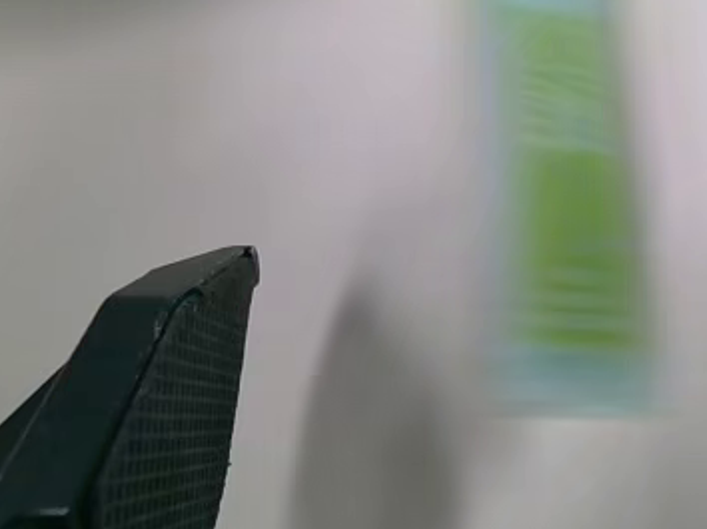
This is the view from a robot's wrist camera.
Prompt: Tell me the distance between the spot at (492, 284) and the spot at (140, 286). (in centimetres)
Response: ~6.7 cm

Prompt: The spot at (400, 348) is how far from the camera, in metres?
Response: Looks like 0.127 m.

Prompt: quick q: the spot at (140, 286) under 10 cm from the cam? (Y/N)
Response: Y

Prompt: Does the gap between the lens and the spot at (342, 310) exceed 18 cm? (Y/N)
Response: N

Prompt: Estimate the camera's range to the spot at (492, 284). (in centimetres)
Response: About 13.1 cm from the camera.

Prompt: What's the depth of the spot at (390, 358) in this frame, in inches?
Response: Around 5.0 in.

